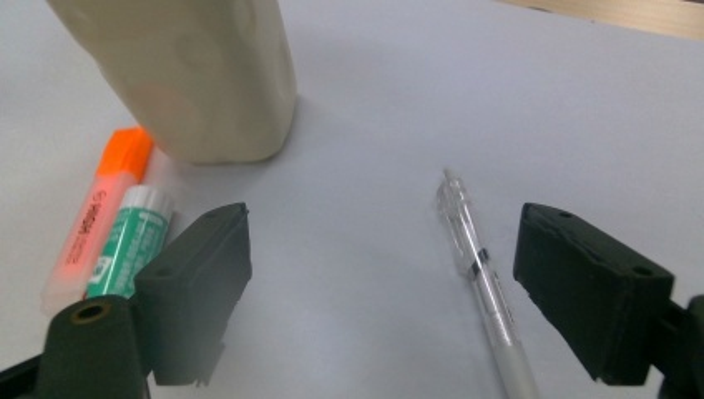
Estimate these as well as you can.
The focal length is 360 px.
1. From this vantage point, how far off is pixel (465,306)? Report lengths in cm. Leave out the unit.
16.1
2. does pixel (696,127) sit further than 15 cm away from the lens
Yes
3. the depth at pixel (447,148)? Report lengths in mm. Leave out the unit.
215
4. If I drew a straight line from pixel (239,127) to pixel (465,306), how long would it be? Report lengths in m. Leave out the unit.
0.142
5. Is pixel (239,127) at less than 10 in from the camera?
Yes
